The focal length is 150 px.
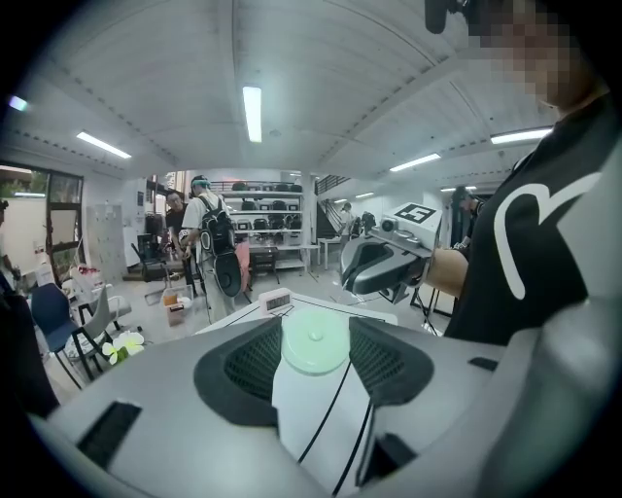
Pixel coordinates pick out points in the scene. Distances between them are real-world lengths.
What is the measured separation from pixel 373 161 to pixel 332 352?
4356mm

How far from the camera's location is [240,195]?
302.9cm

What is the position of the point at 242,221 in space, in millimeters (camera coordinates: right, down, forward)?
(-1623, -617, 3144)

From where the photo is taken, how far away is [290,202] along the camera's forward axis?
143.45 inches

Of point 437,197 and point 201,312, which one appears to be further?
point 437,197

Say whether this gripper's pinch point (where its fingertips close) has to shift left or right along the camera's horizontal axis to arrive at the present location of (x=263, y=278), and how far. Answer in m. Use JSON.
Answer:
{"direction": "left", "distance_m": 1.090}

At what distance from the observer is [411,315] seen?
167.8cm

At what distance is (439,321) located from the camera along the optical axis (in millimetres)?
1447

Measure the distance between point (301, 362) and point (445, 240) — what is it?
7069mm

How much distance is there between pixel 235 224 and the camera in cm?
308.6

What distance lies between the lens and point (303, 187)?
12.144ft

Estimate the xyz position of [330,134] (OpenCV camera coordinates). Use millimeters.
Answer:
(324, -2112, 2325)

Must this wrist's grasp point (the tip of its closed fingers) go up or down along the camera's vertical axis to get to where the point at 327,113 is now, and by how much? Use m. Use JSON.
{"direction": "up", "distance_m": 2.158}

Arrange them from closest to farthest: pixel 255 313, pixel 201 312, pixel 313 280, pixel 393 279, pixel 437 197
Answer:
pixel 393 279 < pixel 255 313 < pixel 201 312 < pixel 313 280 < pixel 437 197

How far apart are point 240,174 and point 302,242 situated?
545.0cm

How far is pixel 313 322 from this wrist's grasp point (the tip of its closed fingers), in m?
0.015

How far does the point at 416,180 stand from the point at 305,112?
14.272 feet

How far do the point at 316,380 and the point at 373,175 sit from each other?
5.252 meters

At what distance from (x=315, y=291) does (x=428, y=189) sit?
5127 mm

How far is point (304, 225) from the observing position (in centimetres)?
376.9

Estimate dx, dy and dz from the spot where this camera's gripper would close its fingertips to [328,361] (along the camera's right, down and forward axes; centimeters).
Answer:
(0.1, 1.6, -3.3)

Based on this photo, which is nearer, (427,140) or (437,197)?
(427,140)

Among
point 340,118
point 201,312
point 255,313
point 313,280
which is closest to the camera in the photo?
point 255,313

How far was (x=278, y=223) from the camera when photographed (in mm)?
3405

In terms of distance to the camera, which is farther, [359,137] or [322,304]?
[359,137]

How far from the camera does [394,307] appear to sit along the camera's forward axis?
1.909 m

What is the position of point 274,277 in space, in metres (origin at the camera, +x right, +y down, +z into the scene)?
(-0.861, 0.655, 3.160)
